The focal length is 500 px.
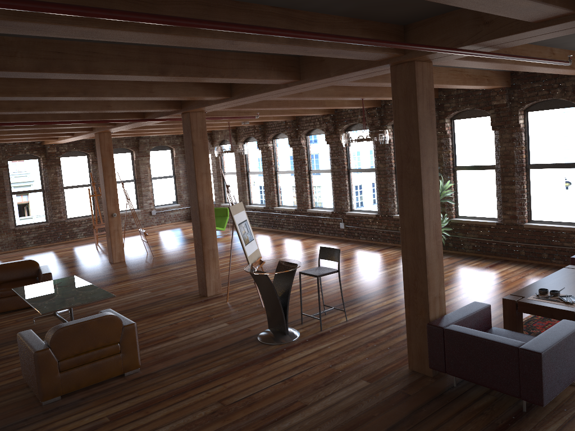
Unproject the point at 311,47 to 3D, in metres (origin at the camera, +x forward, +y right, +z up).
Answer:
(3.85, 0.19, 1.12)

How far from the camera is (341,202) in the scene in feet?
40.6

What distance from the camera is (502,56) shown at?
447 cm

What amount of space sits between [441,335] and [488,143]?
582cm

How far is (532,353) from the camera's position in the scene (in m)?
3.97

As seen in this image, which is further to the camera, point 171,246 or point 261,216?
point 261,216

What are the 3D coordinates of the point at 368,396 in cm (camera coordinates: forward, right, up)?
(465, 75, -191)

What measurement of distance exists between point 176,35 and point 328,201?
33.2ft

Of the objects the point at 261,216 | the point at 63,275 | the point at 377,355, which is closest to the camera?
the point at 377,355

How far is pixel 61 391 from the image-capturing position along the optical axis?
5.07m

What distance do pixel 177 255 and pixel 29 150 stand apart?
6.42 meters

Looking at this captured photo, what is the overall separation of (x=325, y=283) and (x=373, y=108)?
4361mm

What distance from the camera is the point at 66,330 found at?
16.7 ft

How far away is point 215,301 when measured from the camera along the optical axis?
8.04 metres

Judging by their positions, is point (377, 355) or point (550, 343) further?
point (377, 355)

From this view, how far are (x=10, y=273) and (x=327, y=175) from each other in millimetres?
7452

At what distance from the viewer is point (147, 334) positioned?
6787mm

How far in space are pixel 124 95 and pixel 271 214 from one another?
29.9ft

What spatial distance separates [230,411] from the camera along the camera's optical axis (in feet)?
15.0

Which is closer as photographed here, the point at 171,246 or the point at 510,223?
the point at 510,223

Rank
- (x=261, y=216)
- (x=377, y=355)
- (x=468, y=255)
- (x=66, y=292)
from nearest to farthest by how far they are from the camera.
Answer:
(x=377, y=355), (x=66, y=292), (x=468, y=255), (x=261, y=216)

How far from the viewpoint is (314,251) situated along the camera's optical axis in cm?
1133

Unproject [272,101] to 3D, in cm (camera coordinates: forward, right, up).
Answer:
(910, -28, 167)
